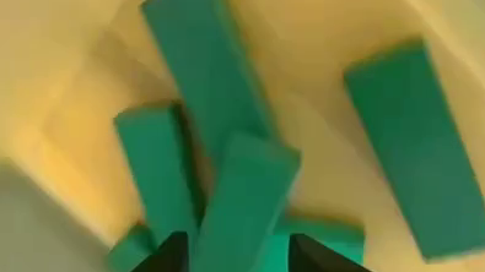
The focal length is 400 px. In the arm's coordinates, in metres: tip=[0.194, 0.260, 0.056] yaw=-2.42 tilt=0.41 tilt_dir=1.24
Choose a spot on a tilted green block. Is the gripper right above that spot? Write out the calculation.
Tilted green block: pixel (237, 224)
Spot straight below the gripper: (277, 193)
Error right in the picture ≈ -0.013 m
Error up in the picture ≈ -0.016 m
Picture right, in the arm's axes = (cos(yaw), sin(yaw)) = (cos(-2.42), sin(-2.42)) = (-0.751, -0.661)
Picture up, in the arm's axes = (-sin(yaw), cos(yaw)) = (0.661, -0.751)
Move = error right × picture right + error up × picture up = -0.013 × (-0.751, -0.661) + (-0.016) × (0.661, -0.751) = (-0.001, 0.021) m
New position = tip + move = (0.194, 0.260) + (-0.001, 0.021) = (0.193, 0.281) m
Length of the move = √((-0.001)² + 0.021²) = 0.021 m
Lined up (within 0.02 m)? 0.021 ≥ 0.02, so no
